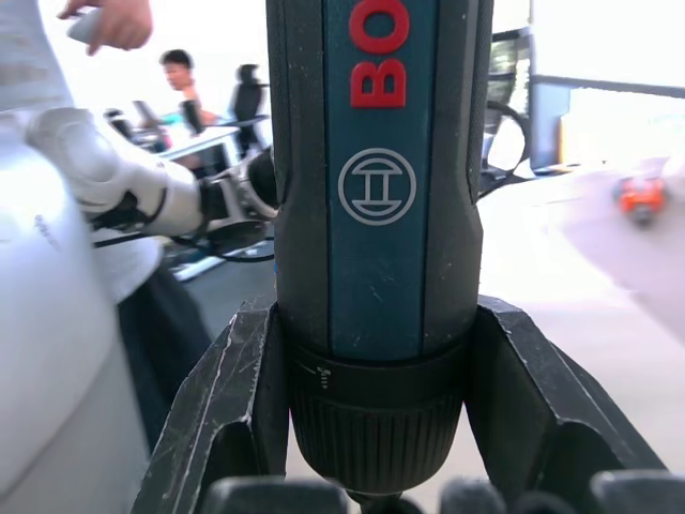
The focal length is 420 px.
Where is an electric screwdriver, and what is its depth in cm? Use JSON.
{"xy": [379, 80], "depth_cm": 6.1}
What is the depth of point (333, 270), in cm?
7.0
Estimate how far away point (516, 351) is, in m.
0.067
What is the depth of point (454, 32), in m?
0.061
